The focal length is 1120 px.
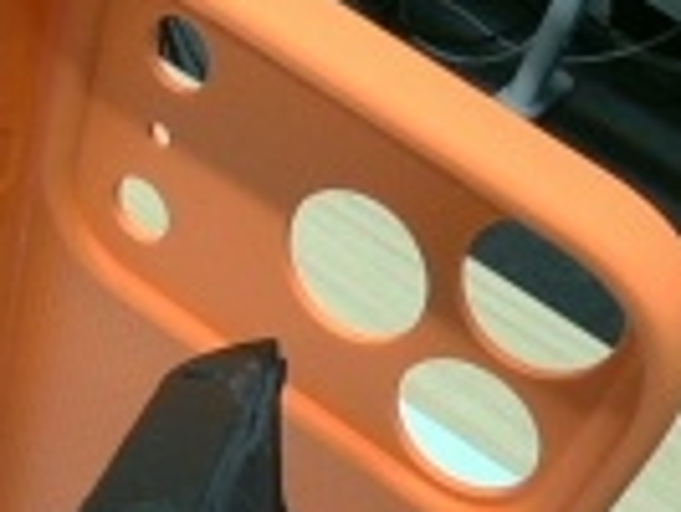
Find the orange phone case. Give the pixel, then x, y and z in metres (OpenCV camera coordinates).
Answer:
[99, 360], at (-0.028, 0.013, 0.135)

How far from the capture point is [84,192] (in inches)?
5.07

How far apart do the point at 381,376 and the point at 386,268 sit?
0.24 meters

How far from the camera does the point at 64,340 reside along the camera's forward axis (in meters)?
0.14

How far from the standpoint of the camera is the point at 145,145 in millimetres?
121

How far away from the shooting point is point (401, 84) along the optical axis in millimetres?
97

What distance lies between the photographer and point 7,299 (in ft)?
0.45

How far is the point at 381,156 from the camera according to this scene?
105 millimetres

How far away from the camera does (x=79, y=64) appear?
0.391 feet

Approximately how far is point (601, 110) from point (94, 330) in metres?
1.71

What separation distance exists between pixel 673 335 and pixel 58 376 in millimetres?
80

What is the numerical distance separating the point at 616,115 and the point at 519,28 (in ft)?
0.71

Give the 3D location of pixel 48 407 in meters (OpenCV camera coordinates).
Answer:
(-0.037, 0.019, 0.143)

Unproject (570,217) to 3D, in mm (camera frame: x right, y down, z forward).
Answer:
(19, -3, 90)

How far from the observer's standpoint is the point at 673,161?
1.73 m

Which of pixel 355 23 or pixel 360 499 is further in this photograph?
pixel 360 499

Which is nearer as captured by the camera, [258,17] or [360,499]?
[258,17]
